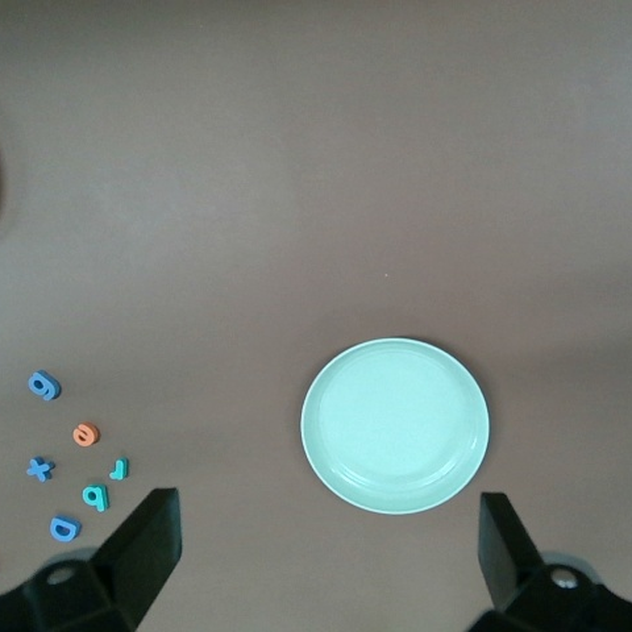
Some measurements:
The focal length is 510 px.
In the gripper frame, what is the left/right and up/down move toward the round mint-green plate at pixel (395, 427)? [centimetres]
Aligning the claw with the round mint-green plate at pixel (395, 427) in the gripper's frame takes 4.5 centimetres to the right and 10.5 centimetres down.

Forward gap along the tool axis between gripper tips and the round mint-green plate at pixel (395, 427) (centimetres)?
Roughly 38.4 centimetres ahead of the tips.

